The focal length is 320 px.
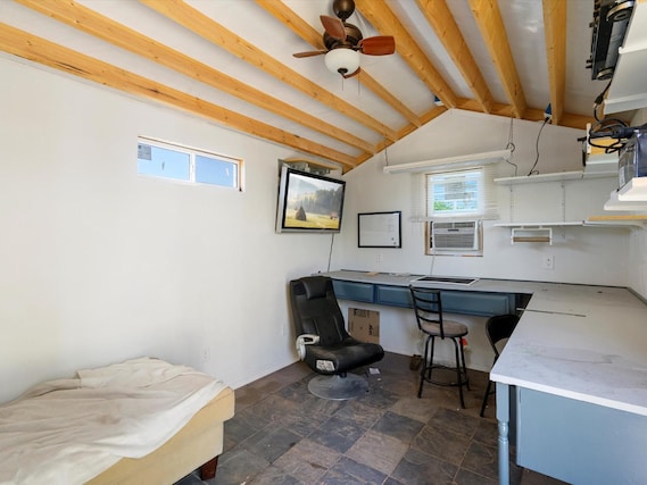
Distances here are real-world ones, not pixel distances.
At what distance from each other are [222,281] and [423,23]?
8.18ft

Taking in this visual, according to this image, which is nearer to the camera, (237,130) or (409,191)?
(237,130)

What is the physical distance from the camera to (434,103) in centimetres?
342

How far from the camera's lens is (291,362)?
3.59m

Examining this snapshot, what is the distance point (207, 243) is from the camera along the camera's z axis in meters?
2.81

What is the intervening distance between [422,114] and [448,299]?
2070 millimetres

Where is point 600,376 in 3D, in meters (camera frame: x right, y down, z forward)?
(1.02, 0.49, 1.13)

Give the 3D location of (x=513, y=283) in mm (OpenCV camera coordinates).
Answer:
(1835, 394, 3010)

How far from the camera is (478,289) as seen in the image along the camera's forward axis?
2.75m

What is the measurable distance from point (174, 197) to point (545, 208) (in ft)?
10.8

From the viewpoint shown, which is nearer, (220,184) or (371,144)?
(220,184)

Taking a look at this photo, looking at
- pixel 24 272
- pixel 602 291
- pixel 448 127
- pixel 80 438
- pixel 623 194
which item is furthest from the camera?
pixel 448 127

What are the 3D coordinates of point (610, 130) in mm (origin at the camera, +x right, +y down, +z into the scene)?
(1014, -398, 1087)

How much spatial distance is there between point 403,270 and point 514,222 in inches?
51.9

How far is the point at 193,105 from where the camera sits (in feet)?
8.24

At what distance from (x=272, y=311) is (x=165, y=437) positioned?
1.81 meters

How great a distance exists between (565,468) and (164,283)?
8.40 feet

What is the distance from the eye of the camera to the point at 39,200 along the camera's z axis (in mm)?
1931

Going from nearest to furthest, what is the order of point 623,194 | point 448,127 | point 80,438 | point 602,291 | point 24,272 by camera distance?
point 623,194 → point 80,438 → point 24,272 → point 602,291 → point 448,127

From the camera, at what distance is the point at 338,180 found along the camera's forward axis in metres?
3.92

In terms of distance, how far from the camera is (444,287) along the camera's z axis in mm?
2911

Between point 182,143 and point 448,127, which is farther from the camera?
point 448,127

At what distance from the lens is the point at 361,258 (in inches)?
166
